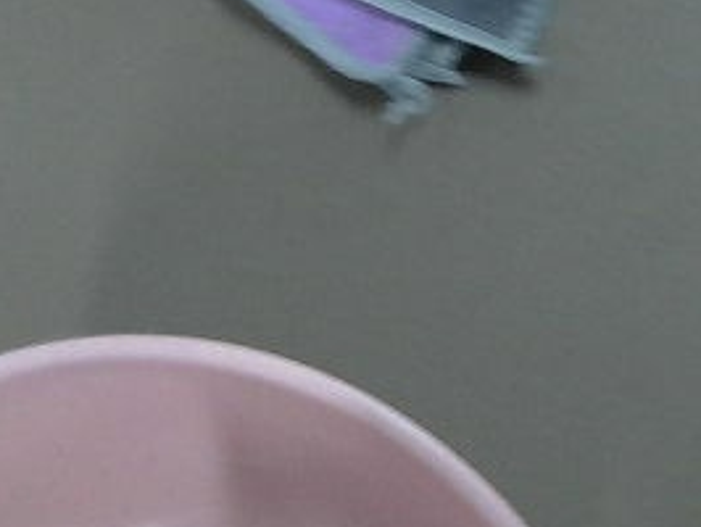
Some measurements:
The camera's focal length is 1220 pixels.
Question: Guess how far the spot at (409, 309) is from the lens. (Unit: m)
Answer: The depth is 0.312 metres.

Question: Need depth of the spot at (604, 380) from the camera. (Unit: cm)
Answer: Roughly 29.3 centimetres.

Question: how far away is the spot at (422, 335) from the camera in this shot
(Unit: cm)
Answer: Approximately 30.9 centimetres.

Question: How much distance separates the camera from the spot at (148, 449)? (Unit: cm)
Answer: 20.7 centimetres.

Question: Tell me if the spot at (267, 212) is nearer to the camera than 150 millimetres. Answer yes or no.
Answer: no

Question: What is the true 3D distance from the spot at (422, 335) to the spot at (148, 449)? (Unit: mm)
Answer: About 115 millimetres, straight-line.

